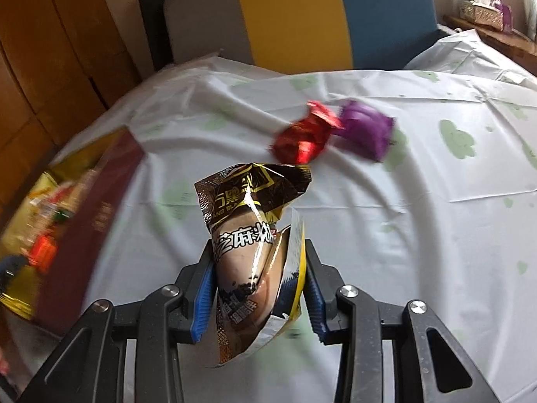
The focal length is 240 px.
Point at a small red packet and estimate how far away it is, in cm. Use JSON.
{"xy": [303, 139], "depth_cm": 21.0}
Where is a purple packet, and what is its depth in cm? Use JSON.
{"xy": [368, 128], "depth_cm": 20.0}
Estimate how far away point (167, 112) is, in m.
0.396
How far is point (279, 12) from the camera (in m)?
0.702
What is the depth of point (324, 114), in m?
0.203
